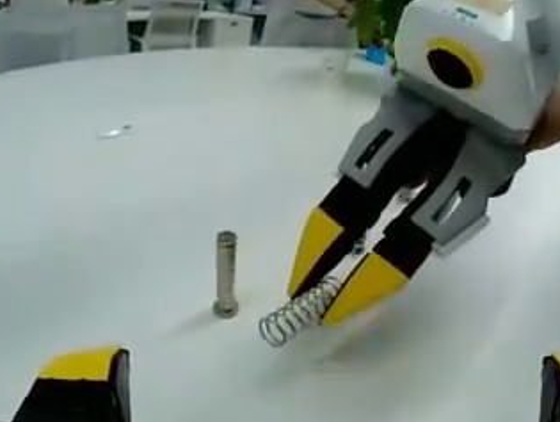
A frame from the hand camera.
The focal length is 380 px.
Prompt: Is the distance from the camera to the surface at x=79, y=38 smaller than the distance from the camera to the surface at x=310, y=285? Reply YES or NO.
Response: NO

Prompt: the depth at the surface at x=413, y=291?
Response: Approximately 0.263 m.

Prompt: Depth to the surface at x=502, y=419, please.
Response: It's about 0.165 m away.

Prompt: Could you estimate how far the surface at x=233, y=155 is from the camera?
Response: It's about 0.439 m away.

Prompt: Tell me the distance from the viewpoint to the surface at x=488, y=269.
Response: Around 0.288 m.

Prompt: What's the camera's distance to the surface at x=470, y=259?
Response: That's 0.301 m.

Prompt: Calculate the distance from the surface at x=79, y=38 to the surface at x=470, y=259.
Response: It comes to 1.174 m.

